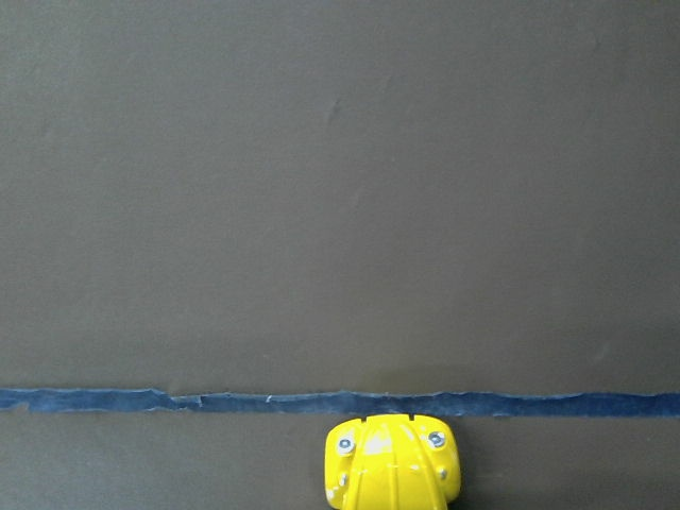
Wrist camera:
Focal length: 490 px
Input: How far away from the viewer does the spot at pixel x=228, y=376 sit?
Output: approximately 18.7 cm
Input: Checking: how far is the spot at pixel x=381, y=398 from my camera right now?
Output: approximately 18.7 cm
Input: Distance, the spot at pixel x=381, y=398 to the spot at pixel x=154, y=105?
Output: approximately 13.4 cm
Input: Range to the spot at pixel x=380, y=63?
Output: approximately 17.0 cm
